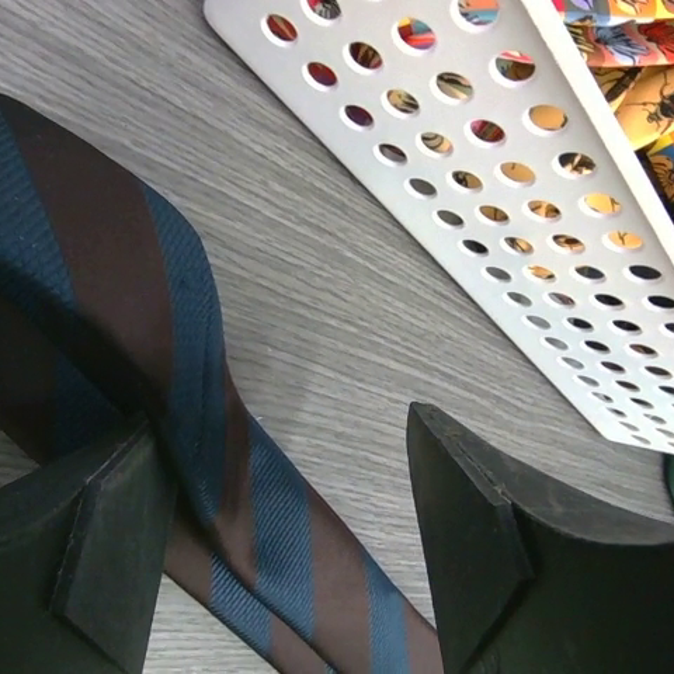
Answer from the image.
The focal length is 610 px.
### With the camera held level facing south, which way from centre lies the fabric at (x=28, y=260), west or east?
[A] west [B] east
[B] east

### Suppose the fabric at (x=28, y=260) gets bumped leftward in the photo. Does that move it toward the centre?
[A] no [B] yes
[A] no

